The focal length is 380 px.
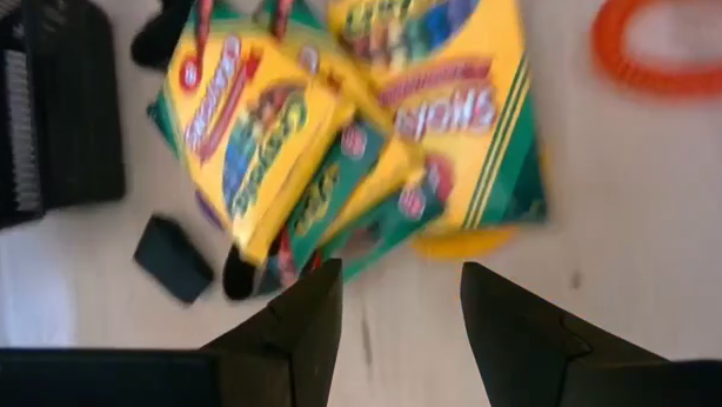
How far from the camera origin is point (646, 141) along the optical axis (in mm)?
122

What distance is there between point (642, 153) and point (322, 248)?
112mm

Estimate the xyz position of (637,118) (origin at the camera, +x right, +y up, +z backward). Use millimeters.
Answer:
(90, 28, -123)

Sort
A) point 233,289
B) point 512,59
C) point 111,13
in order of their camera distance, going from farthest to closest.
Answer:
point 111,13 > point 233,289 > point 512,59

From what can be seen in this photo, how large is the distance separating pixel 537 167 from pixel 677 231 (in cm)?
4.7

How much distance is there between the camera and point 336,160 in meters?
0.14

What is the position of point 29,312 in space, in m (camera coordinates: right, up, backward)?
(-0.251, -0.082, -0.285)

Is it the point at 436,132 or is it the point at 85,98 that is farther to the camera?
the point at 85,98

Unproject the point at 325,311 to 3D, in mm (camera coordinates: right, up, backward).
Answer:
(-7, -22, -79)

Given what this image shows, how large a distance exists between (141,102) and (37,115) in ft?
0.18

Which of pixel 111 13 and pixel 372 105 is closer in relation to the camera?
pixel 372 105

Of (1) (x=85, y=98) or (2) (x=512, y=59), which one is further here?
(1) (x=85, y=98)

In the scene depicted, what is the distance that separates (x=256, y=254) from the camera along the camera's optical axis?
0.15 meters

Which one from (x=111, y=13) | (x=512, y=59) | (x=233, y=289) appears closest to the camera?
(x=512, y=59)

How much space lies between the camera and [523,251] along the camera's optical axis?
0.14 meters

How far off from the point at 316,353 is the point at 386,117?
0.08 metres

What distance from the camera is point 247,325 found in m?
0.07

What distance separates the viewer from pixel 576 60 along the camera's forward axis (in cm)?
13.2

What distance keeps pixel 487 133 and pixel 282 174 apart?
0.234 feet

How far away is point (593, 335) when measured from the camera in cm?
6.4

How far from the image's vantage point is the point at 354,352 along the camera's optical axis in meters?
0.17

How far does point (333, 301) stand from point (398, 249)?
7.4 centimetres

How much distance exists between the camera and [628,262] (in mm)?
122
